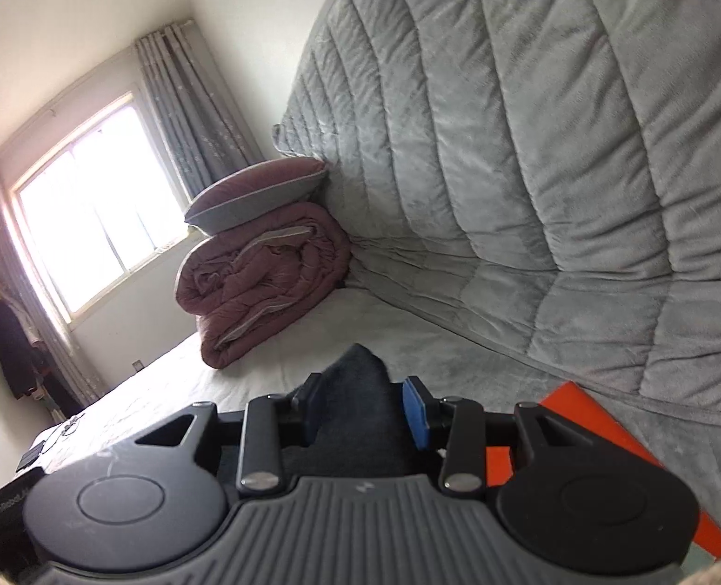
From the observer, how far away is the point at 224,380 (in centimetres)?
77.9

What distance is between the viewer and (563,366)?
0.289 m

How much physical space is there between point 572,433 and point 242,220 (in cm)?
92.3

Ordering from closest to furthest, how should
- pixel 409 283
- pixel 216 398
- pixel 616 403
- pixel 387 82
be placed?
1. pixel 616 403
2. pixel 387 82
3. pixel 409 283
4. pixel 216 398

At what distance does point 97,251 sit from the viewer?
216.5 cm

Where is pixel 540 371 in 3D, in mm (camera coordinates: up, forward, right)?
(-81, 319, 187)

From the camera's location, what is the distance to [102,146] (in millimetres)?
2033

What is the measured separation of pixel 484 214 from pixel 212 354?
77.1 cm

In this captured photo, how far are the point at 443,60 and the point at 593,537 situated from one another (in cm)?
46.1

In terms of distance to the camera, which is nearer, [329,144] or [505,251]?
[505,251]

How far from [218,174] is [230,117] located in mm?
450

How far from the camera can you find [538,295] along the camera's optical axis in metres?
0.343

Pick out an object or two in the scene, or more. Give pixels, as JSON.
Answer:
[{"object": "orange board", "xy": [590, 424]}]

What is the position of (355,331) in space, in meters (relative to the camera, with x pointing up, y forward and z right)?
(-0.072, 0.639, -0.009)

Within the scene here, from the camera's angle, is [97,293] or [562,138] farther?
[97,293]

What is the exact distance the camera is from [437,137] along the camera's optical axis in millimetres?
414

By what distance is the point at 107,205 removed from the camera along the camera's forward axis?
2145 millimetres

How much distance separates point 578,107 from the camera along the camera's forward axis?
0.683 ft
